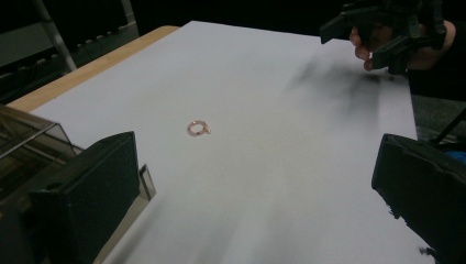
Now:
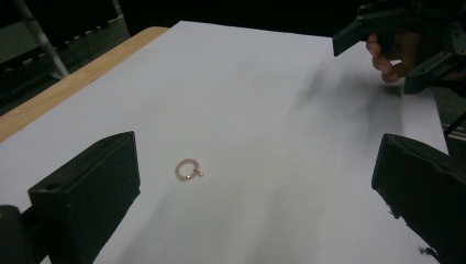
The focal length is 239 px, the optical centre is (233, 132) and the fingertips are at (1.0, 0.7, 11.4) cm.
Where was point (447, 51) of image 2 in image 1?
[404, 35]
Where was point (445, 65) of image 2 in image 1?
[402, 46]
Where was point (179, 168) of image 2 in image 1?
[190, 127]
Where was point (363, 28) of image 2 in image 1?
[345, 21]
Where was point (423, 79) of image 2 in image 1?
[386, 56]
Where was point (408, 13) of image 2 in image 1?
[380, 10]
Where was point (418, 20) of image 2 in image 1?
[387, 15]
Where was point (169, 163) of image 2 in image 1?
[182, 123]
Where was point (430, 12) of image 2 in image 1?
[396, 8]
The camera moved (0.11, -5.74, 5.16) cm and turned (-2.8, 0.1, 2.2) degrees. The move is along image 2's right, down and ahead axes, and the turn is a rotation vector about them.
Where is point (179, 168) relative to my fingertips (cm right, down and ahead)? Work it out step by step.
Match in image 1: (190, 127)
Lens distortion: small
Corrected for the turn = (190, 127) rotated by (2.8, -0.1, -2.2) degrees = (189, 117)
Parallax in y = 117 - 168 = -51 px
Pixels from centre = 117 - 132 = -15 px
Depth = (focal length * move down - pixels from centre * move ahead) / parallax = (239 * (-5.74) - (-15) * 5.16) / (-51) = (-1371.86 - (-77.4)) / (-51) = -1294.46 / (-51) = 25.4 cm
Right of the camera = (x - centre x) * depth / focal length = (179 - 233) * 25.4 / 239 = -5.7 cm
Down from the camera = (y - centre y) * depth / focal length = (168 - 132) * 25.4 / 239 = 3.8 cm
Offset = (right, down, depth) - fingertips = (-5.7, 3.8, 25.4) - (1.0, 0.7, 11.4) = (-6.7, 3.1, 14.0) cm
Between the fingers? no
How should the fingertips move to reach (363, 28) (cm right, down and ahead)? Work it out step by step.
Match in image 1: (345, 21)
Lens distortion: small
Corrected for the turn = (345, 21) rotated by (2.8, -0.1, -2.2) degrees = (343, 2)
Parallax in y = 2 - 28 = -26 px
Pixels from centre = 2 - 132 = -130 px
Depth = (focal length * move down - pixels from centre * move ahead) / parallax = (239 * (-5.74) - (-130) * 5.16) / (-26) = (-1371.86 - (-670.8)) / (-26) = -701.06 / (-26) = 27.0 cm
Right of the camera: about 14.9 cm
Down from the camera: about -11.8 cm
Offset = (right, down, depth) - fingertips = (14.9, -11.8, 27.0) - (1.0, 0.7, 11.4) = (13.9, -12.5, 15.6) cm
Between the fingers? no
